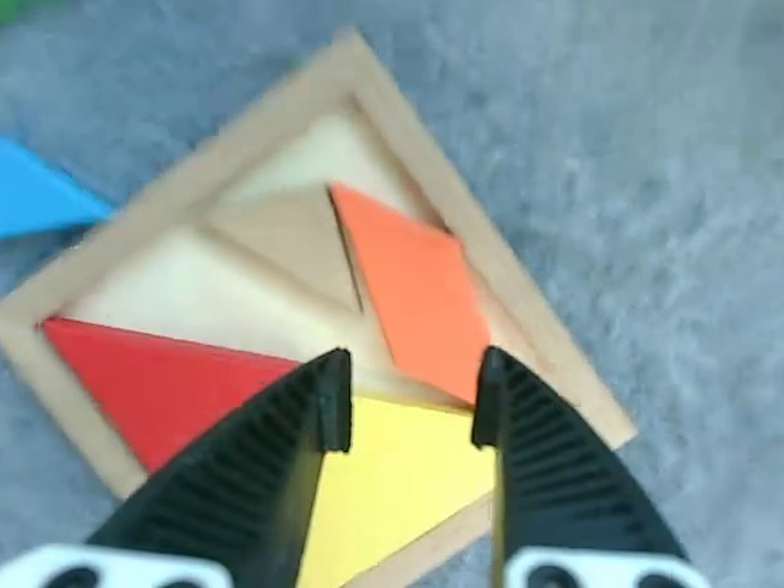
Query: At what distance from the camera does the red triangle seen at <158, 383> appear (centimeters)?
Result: 16.3 centimeters
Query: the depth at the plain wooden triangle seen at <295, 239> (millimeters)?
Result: 163 millimeters
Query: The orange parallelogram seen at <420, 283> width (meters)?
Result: 0.026 meters
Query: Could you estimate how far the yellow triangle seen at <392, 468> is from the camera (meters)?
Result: 0.162 meters
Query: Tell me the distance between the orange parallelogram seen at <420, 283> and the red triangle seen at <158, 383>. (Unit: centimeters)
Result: 7.2 centimeters
